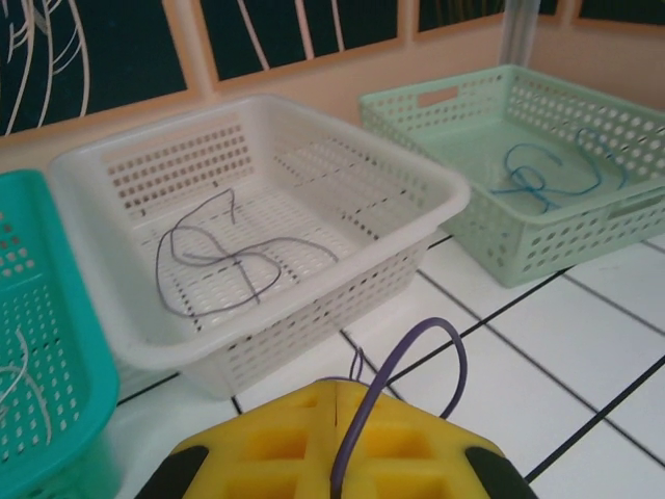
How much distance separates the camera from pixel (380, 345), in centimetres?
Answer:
~32.8 cm
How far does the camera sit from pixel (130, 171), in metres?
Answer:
~0.460 m
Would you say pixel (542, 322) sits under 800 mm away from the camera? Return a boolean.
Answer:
true
